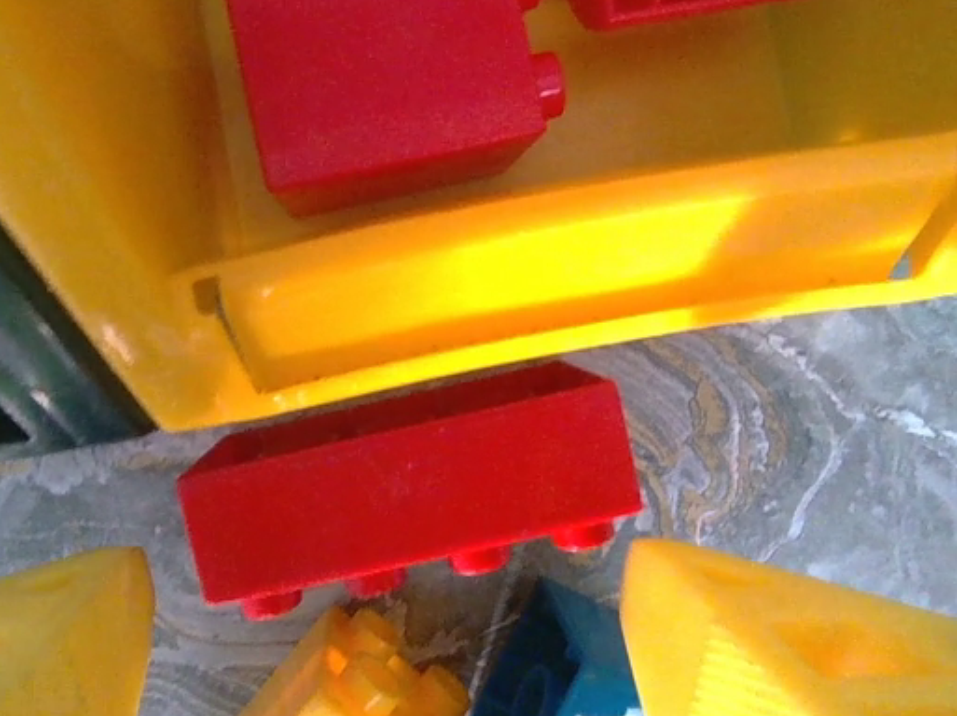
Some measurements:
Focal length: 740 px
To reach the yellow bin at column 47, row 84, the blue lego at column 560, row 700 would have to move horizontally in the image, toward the left.
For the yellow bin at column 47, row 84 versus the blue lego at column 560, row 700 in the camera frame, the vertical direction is up.
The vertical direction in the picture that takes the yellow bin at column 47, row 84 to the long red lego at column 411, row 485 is down.
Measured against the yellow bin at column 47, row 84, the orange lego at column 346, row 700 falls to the right in the image.
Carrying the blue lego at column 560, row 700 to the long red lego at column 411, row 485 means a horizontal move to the left in the frame.
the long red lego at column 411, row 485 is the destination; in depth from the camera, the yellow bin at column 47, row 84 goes farther
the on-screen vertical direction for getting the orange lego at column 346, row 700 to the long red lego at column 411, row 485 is up
